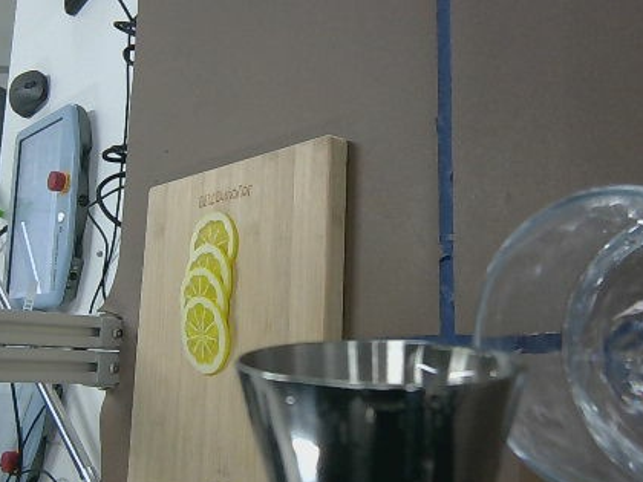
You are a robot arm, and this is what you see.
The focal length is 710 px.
1. I need to know if point (201, 201) is closer than 100 cm to the camera.
A: Yes
B: No
A
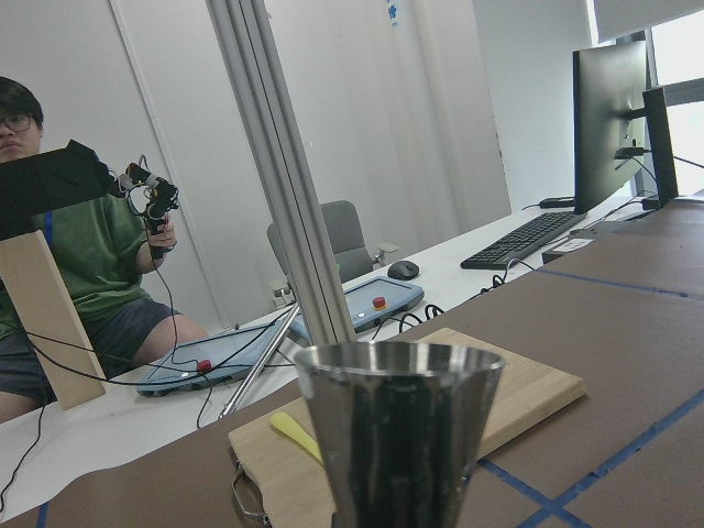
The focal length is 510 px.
2. I need to know if the cup at (397, 429) is closer than 30 cm to the camera.
A: No
B: Yes
B
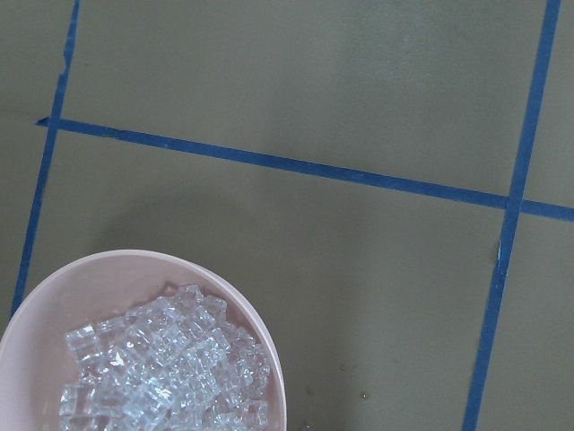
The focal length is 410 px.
3. I need to know if the ice at (170, 368) is closer than 70 cm to the camera.
A: Yes
B: No
A
